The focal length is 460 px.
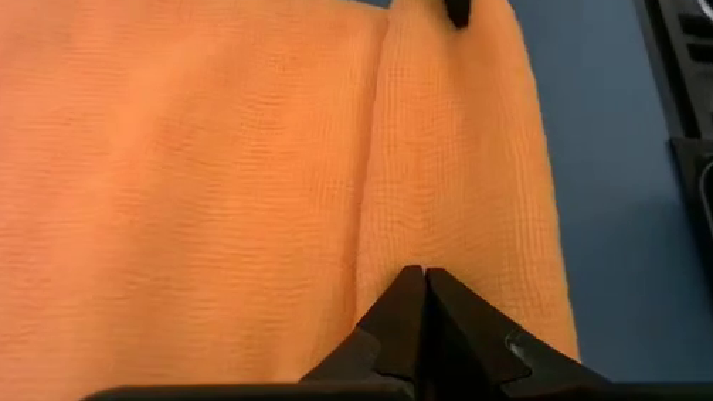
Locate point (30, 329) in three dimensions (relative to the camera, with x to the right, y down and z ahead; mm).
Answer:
(-73, 29, 106)

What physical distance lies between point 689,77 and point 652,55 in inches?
0.58

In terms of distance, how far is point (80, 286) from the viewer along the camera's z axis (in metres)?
0.11

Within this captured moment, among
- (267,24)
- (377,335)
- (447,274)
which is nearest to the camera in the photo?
(377,335)

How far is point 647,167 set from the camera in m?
0.14

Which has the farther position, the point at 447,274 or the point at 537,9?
the point at 537,9

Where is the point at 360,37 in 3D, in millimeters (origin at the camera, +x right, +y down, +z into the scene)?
(2, -52, 147)

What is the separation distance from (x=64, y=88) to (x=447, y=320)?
0.405 ft

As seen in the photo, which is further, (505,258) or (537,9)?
(537,9)

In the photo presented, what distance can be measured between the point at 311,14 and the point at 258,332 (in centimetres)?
10.0

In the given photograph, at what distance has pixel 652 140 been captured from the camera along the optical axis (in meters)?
0.14

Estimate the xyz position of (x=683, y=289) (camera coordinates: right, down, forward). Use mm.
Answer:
(92, 25, 123)

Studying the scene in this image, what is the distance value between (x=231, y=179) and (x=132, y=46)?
0.06m

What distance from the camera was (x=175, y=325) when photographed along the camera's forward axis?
10.7 centimetres

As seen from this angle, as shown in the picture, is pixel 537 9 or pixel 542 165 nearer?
pixel 542 165

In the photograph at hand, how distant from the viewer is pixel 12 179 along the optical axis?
0.397 ft

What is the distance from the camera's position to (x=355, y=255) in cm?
11.7

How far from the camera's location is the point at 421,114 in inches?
5.11

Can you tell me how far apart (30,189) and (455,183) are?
10.8cm

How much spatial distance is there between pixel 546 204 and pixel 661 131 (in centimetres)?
7.1

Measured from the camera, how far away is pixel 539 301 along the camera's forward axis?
0.10 metres

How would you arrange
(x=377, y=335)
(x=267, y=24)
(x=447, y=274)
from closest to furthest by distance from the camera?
1. (x=377, y=335)
2. (x=447, y=274)
3. (x=267, y=24)

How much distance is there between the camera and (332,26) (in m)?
0.15
